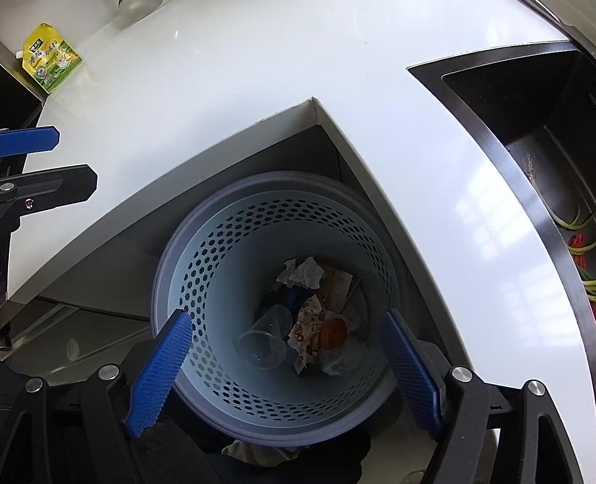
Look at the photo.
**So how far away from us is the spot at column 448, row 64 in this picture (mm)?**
212 mm

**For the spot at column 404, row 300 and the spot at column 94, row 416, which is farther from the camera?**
the spot at column 404, row 300

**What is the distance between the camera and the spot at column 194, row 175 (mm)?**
251 mm

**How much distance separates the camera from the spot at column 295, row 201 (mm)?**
310 mm

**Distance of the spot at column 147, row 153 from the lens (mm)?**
247 mm

